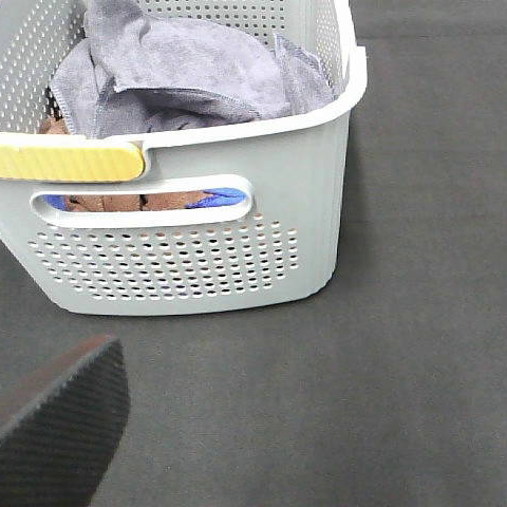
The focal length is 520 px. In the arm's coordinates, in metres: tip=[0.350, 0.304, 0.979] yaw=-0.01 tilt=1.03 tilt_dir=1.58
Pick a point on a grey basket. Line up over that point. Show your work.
Grey basket: at (206, 269)
Going straight down, the gripper lands: below the image
Offset right in the image ≈ -0.087 m
Offset up in the image ≈ 0.151 m
Image right, in the arm's axes = (cos(yaw), sin(yaw)) = (cos(-0.01), sin(-0.01)) = (1.000, -0.010)
Image up, in the arm's axes = (-sin(yaw), cos(yaw)) = (0.010, 1.000)
Move = offset right × image right + offset up × image up = -0.087 × (1.000, -0.010) + 0.151 × (0.010, 1.000) = (-0.085, 0.152) m
Target = tip + move = (0.350, 0.304) + (-0.085, 0.152) = (0.265, 0.456) m
Length of the move = √((-0.085)² + 0.152²) = 0.174 m
Lined up before moving (within 0.02 m)? 0.174 ≥ 0.02, so no
